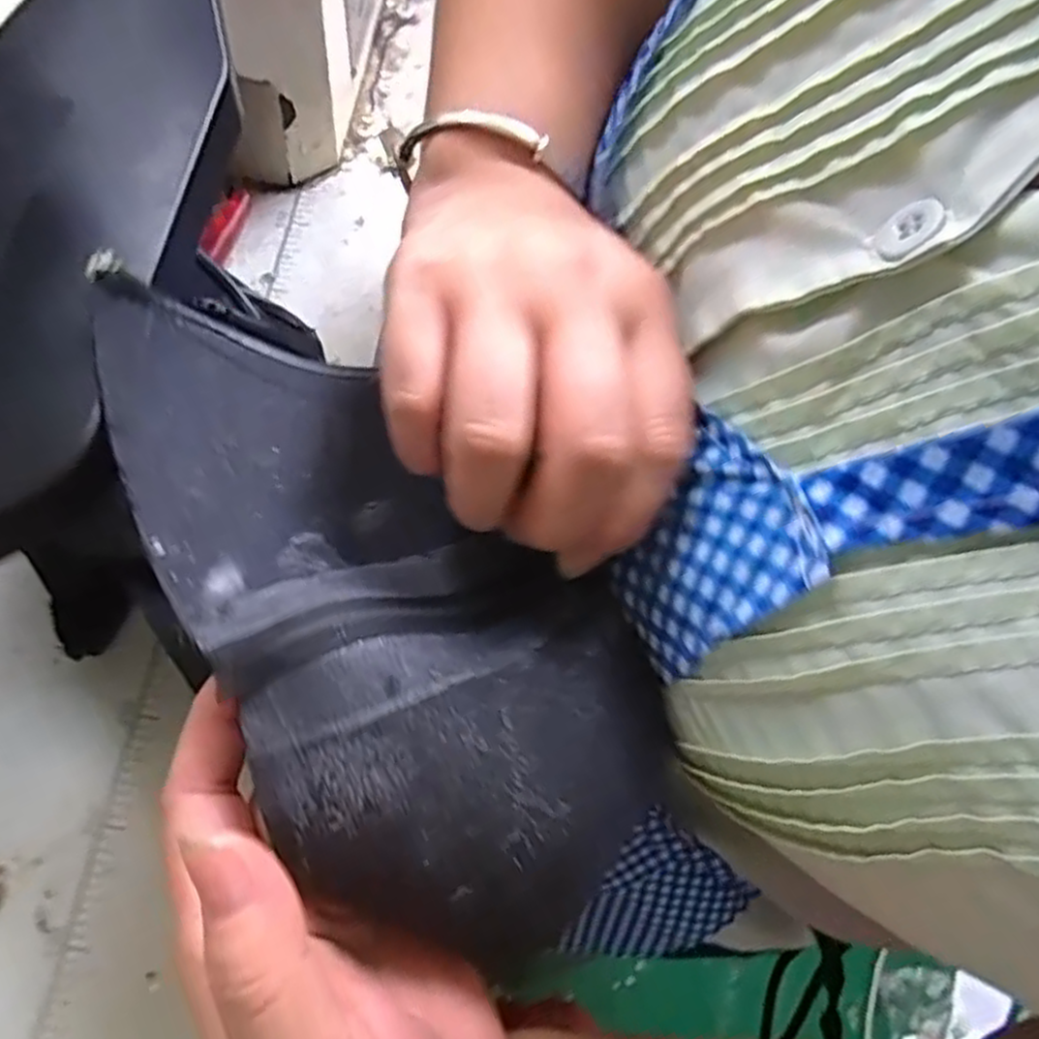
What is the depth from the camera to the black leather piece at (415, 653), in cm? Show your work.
Edges: (226, 309), (511, 961)
Real span across the view ~ 19.1 cm
Apparent span = sqrt((511 - 226)**2 + (961 - 309)**2) = 712 px
Focal length ~ 750 px
Depth = focal length * real span / apparent span = 750 * 19.1 / 712 = 20.1 cm
